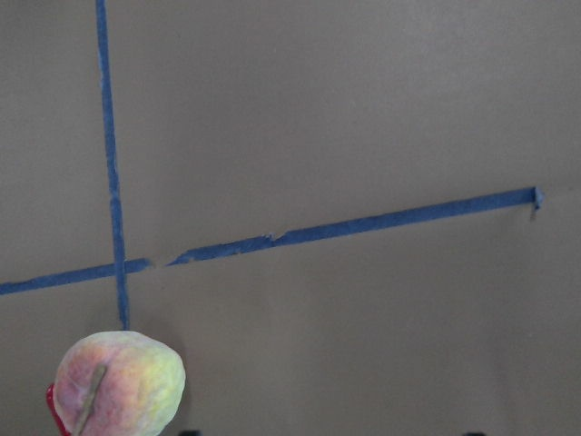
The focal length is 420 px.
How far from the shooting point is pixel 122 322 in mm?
330

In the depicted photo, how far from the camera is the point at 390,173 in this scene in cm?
29.3

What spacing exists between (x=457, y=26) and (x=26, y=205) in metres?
0.382

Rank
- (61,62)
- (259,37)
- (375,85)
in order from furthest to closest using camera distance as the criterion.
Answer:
(61,62), (259,37), (375,85)

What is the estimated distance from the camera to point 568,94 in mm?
271

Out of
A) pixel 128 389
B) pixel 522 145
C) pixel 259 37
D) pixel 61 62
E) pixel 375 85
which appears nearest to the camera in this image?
pixel 128 389

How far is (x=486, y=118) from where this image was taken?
282mm

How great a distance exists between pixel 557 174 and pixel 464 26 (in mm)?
121

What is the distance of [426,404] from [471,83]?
0.215m

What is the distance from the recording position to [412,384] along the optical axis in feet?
0.884

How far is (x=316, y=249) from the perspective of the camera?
299 mm

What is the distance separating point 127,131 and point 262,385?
233 mm

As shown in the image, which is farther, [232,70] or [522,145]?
[232,70]

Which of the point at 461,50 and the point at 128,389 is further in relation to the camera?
the point at 461,50

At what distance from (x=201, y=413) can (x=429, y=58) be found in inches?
11.88

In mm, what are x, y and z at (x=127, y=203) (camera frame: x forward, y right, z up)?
(345, -135, 10)

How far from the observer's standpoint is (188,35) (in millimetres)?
354

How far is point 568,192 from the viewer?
0.263 meters

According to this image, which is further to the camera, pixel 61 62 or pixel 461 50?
pixel 61 62

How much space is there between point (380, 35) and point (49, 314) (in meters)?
0.345

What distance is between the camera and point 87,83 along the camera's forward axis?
1.229ft

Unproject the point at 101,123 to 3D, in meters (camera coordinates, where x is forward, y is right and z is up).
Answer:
(0.364, -0.165, 0.080)

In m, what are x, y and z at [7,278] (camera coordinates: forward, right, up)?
(0.365, -0.248, -0.054)
